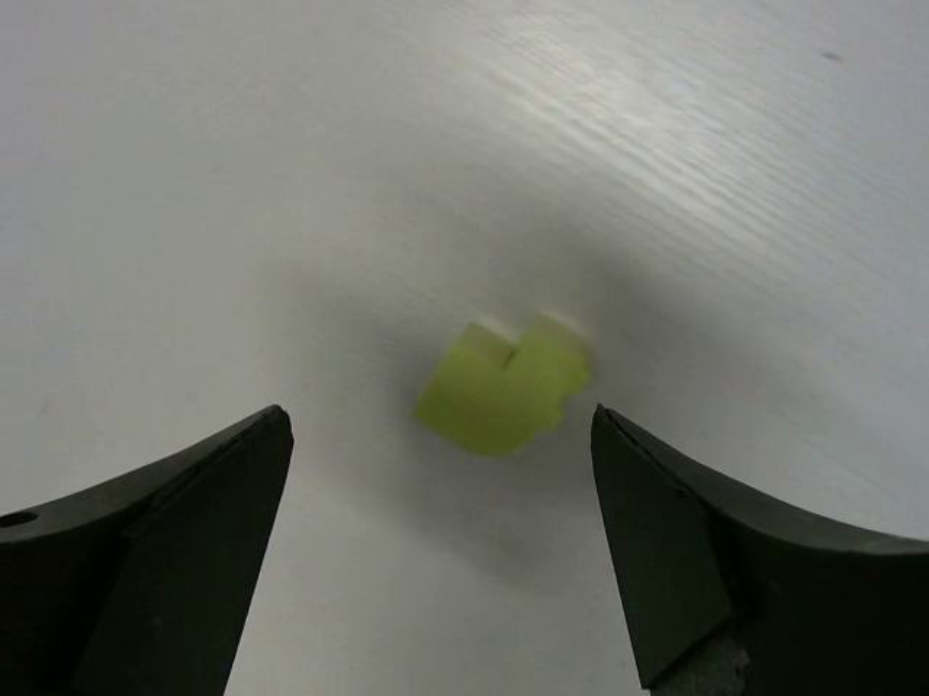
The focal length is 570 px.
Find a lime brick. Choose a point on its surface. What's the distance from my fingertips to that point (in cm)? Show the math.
Where the fingertips would meet: at (440, 419), depth: about 14.9 cm
Lime brick: at (504, 389), depth: about 18.1 cm
Ahead = object depth - fingertip depth = 18.1 - 14.9 = 3.2 cm
Right of the fingertips: about 1.9 cm
Down from the fingertips: about -0.6 cm
Straight-line distance = sqrt(ahead^2 + right^2 + down^2) = sqrt(3.2^2 + 1.9^2 + (-0.6)^2) = 3.8 cm
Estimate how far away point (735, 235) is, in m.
0.184
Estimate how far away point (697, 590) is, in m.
0.085
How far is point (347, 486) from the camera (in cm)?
24.1
